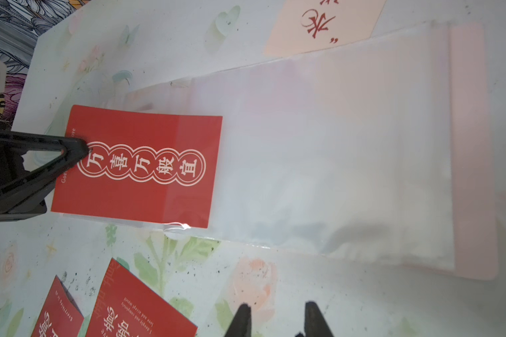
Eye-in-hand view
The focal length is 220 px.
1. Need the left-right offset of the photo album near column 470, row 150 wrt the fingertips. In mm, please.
Right: 113 mm.
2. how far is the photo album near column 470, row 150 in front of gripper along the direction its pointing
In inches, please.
2.5 in.
